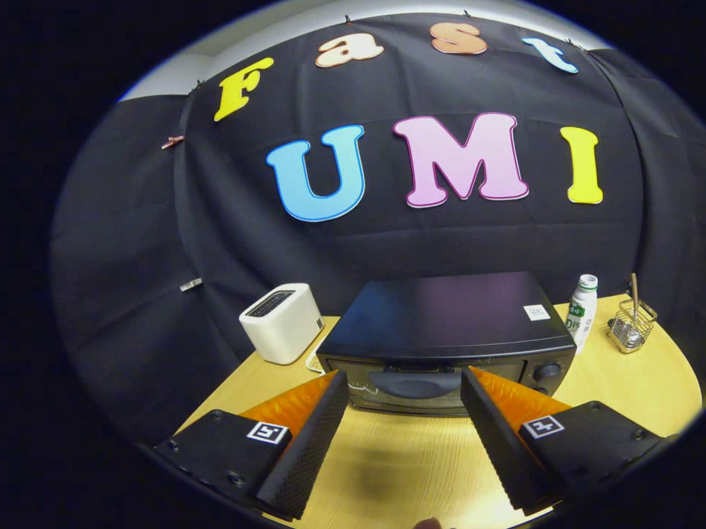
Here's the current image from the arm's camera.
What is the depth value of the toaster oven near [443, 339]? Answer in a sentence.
It's roughly 0.262 m from the lens.
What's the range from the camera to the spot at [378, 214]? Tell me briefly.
0.730 m, roughly.
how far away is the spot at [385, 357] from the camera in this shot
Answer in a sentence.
Its depth is about 0.259 m.
